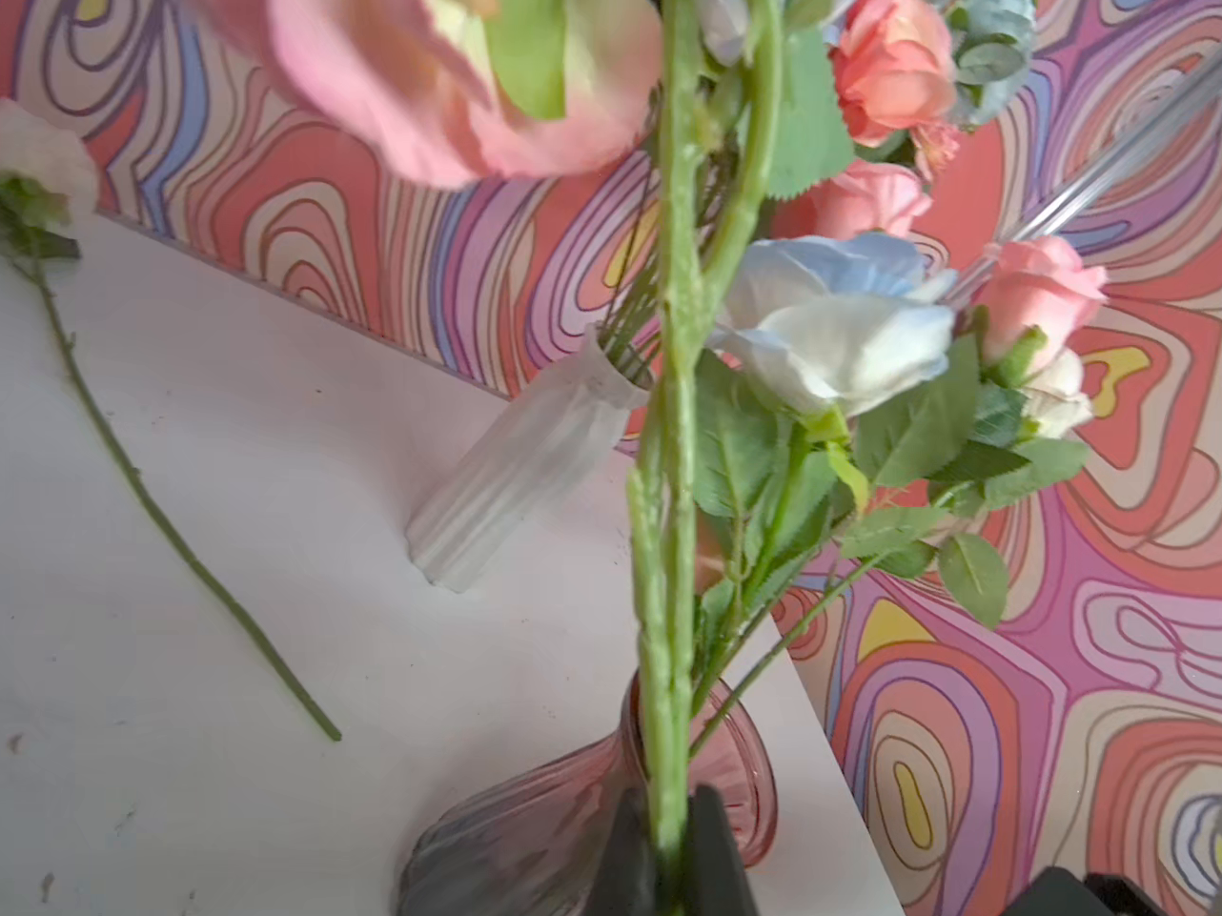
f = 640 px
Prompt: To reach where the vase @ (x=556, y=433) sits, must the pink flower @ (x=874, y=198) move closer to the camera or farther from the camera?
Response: Farther

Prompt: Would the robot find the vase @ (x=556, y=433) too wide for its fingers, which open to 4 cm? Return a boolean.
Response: True

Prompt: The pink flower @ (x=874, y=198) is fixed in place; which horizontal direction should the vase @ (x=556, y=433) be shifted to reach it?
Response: Right

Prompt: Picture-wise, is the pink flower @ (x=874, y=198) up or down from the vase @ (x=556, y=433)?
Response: Up

